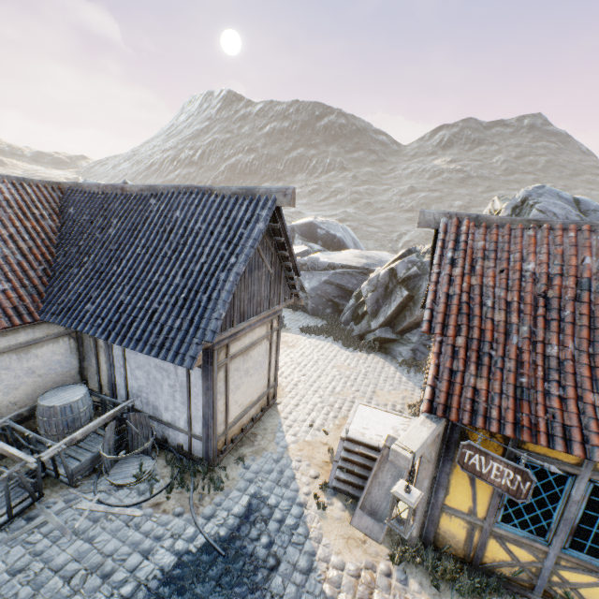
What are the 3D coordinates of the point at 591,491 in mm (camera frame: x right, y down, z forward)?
(4023, 2654, 4133)

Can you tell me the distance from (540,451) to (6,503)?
861cm

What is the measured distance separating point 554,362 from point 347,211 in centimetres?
5581

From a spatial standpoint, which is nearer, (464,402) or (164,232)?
(464,402)

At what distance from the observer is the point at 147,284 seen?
6.22 metres

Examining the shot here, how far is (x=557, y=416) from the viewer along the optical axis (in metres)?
3.99

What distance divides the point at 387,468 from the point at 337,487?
1.14 meters

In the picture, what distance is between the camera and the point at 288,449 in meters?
7.43

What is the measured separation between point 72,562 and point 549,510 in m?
7.37

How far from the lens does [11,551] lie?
15.9 feet

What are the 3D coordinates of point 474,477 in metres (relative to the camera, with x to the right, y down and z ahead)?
(2.76, 2.80, 4.71)

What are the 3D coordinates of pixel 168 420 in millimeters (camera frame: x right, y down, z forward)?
(-3057, 2838, 7012)

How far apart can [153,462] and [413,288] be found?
1164 centimetres

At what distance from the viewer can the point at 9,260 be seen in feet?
22.4

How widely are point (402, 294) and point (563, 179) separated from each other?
91.2 m

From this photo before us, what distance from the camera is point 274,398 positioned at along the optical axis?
9.21m

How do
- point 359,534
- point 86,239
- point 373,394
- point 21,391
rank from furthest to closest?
point 373,394, point 86,239, point 21,391, point 359,534

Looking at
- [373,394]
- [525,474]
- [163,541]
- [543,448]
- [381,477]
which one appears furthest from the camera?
[373,394]

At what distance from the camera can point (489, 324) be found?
15.5 feet

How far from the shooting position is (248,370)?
24.5ft

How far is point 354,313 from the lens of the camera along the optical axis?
1560cm

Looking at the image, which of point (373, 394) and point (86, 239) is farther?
point (373, 394)

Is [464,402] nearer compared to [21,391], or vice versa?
[464,402]
